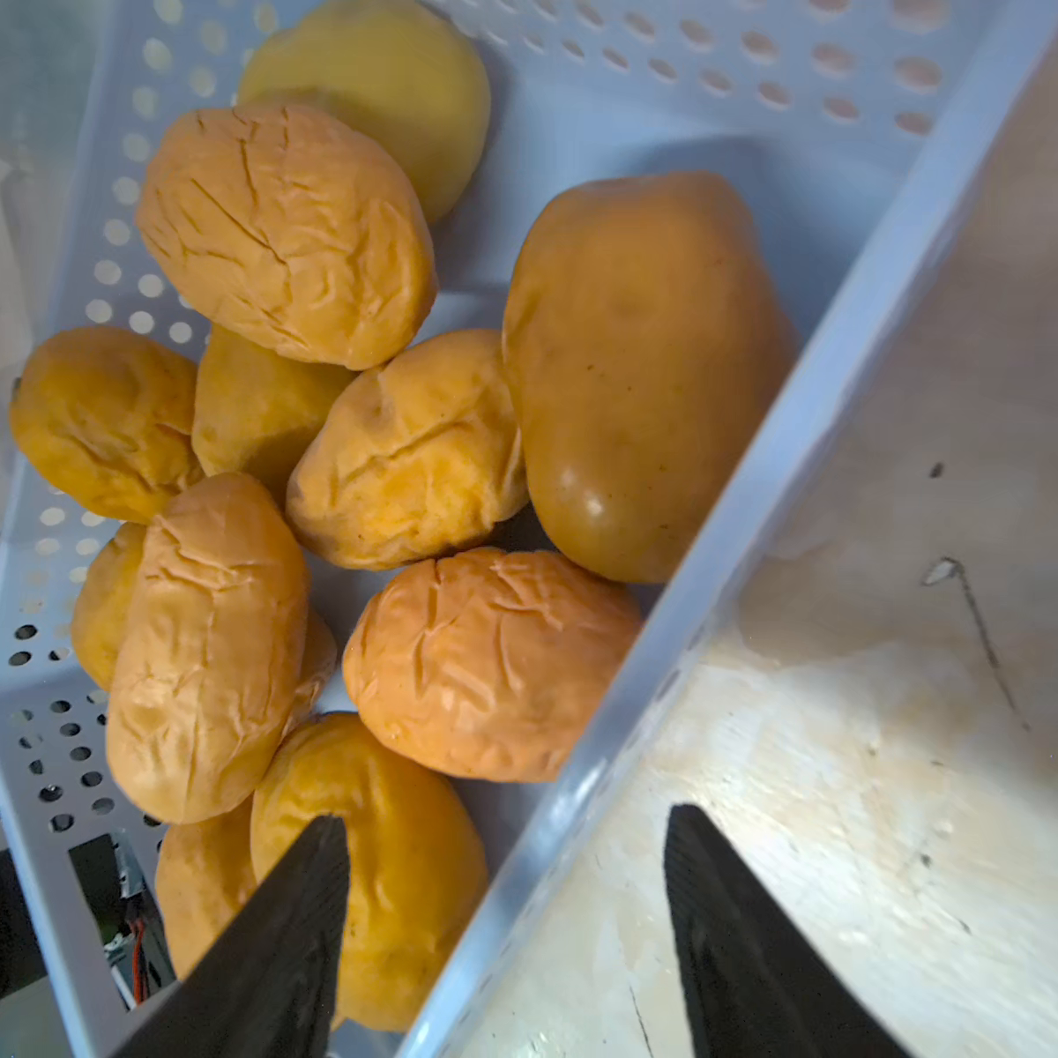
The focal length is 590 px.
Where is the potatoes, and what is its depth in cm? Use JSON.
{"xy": [486, 659], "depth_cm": 13.8}
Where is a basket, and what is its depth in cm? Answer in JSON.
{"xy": [825, 367], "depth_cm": 7.1}
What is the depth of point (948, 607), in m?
0.13
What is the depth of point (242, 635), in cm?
15.6
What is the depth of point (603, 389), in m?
0.12
